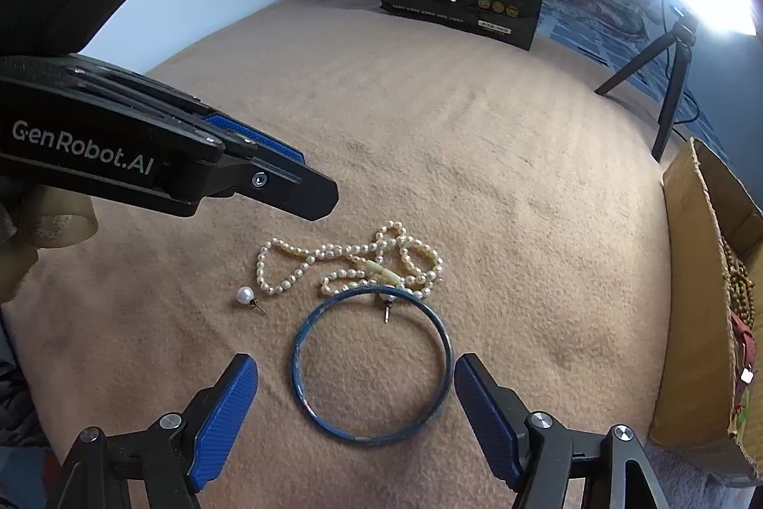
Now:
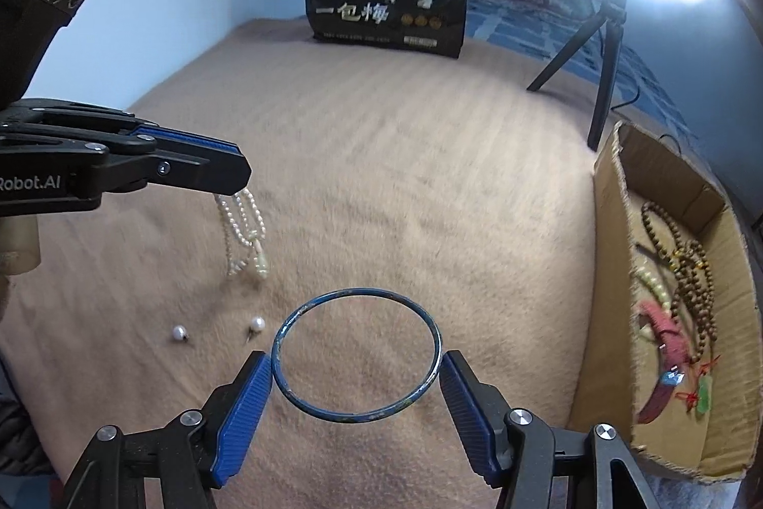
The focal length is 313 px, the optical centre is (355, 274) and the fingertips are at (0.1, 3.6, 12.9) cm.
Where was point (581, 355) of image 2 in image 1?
[664, 352]
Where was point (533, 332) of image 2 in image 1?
[631, 325]
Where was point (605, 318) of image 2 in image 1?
[692, 317]
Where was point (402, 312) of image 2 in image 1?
[521, 291]
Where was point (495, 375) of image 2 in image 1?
[601, 366]
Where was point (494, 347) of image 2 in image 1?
[602, 336]
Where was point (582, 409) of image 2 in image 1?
[669, 404]
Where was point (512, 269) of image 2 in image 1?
[612, 261]
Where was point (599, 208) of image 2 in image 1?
[673, 216]
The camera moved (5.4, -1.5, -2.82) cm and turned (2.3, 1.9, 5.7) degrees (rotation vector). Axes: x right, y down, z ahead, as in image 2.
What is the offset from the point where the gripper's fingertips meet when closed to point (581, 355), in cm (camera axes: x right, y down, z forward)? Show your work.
Match in image 1: (664, 352)
Lens distortion: too large to triangulate
Estimated depth: about 14.8 cm
Right of the camera: about 13.6 cm
Down from the camera: about 4.9 cm
Offset = (right, down, depth) - fingertips = (13.6, 4.9, 14.8) - (0.1, 3.6, 12.9) = (13.5, 1.3, 1.9) cm
Between the fingers? no
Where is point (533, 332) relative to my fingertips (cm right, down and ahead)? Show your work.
Match in image 1: (631, 325)
Lens distortion: too large to triangulate
Estimated depth: about 15.9 cm
Right of the camera: about 10.4 cm
Down from the camera: about 3.4 cm
Offset = (right, down, depth) - fingertips = (10.4, 3.4, 15.9) - (0.1, 3.6, 12.9) = (10.3, -0.2, 3.0) cm
Between the fingers? no
